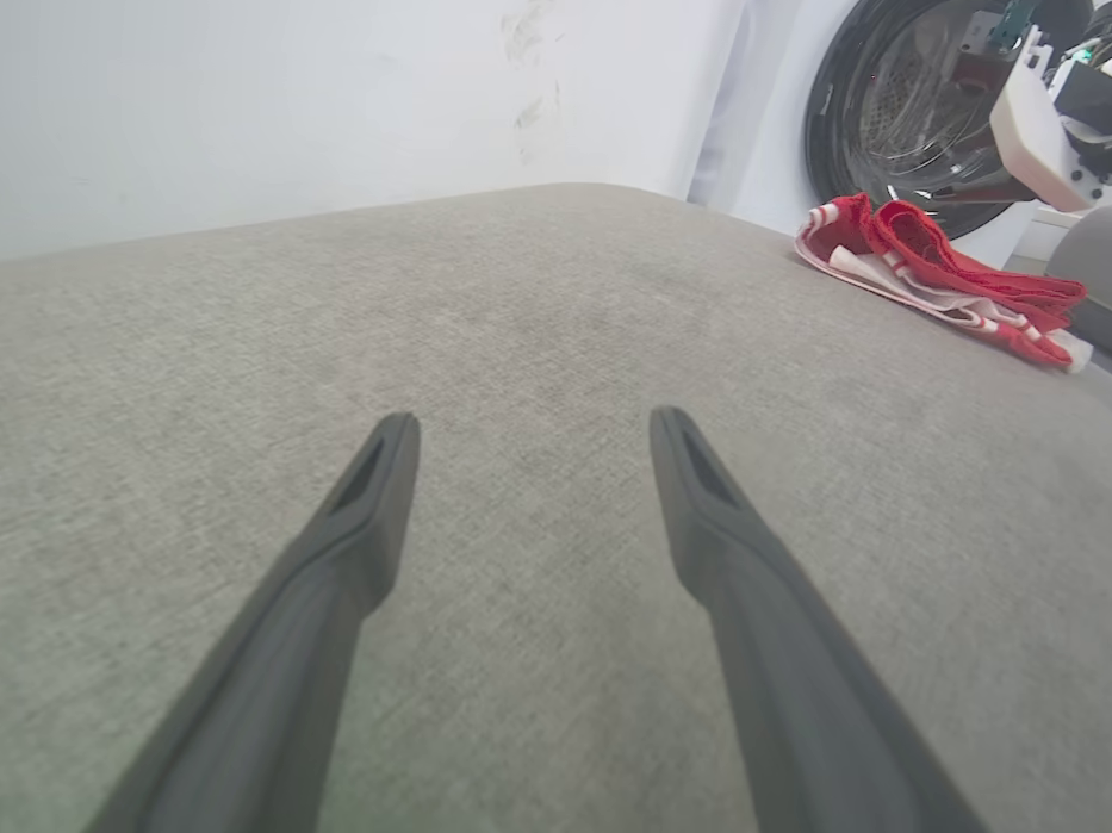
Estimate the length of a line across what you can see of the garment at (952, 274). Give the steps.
True size ≈ 16.5 cm
Edge pixels: (809, 213), (1068, 324)
Size in pixels = sqrt((1068 - 809)^2 + (324 - 213)^2) = 282 px
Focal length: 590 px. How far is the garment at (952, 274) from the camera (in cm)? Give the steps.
Depth = focal length * true size / size in pixels = 590 * 16.5 / 282 = 34.5 cm
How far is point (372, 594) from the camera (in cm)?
8.1
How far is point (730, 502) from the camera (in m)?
0.083
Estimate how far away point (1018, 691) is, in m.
0.137
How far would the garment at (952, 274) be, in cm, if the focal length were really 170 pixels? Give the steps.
Depth = focal length * true size / size in pixels = 170 * 16.5 / 282 = 9.9 cm
